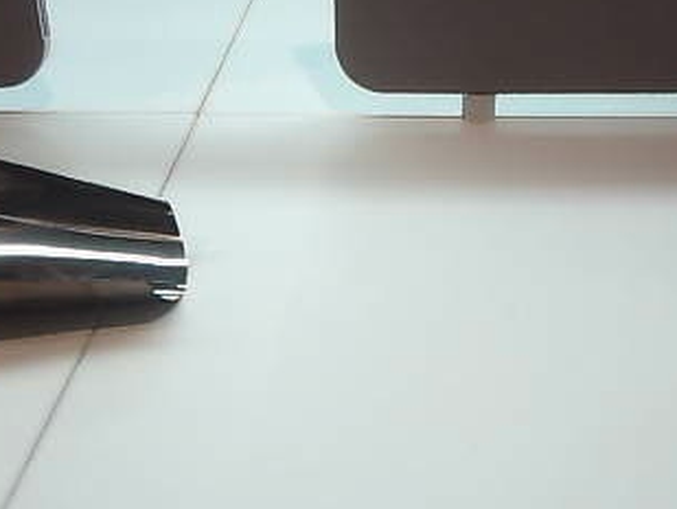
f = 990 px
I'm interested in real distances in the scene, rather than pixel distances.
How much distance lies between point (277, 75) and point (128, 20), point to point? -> roughly 0.23 meters
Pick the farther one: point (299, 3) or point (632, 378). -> point (299, 3)
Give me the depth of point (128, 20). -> roughly 0.95 meters
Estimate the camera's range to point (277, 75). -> roughly 0.80 meters
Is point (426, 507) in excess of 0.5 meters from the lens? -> no
